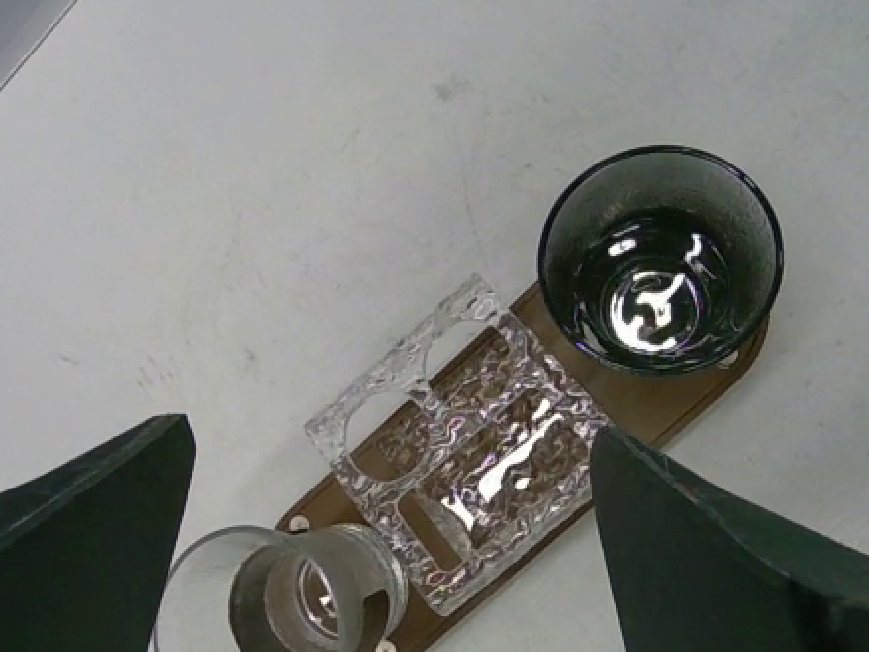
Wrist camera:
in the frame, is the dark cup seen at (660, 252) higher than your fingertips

yes

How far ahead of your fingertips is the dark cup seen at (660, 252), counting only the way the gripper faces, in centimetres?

15.9 cm

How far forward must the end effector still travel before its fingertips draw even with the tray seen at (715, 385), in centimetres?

13.9 cm

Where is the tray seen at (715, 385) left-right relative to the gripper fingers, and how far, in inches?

right 5.7 in

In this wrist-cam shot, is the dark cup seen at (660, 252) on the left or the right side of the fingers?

right

